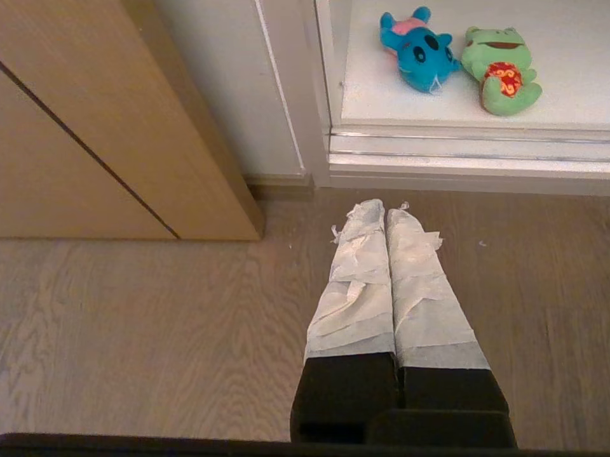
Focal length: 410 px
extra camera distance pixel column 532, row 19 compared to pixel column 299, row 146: 13 centimetres
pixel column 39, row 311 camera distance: 83 centimetres
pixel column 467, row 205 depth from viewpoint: 79 centimetres
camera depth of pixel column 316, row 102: 63 centimetres
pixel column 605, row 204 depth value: 75 centimetres
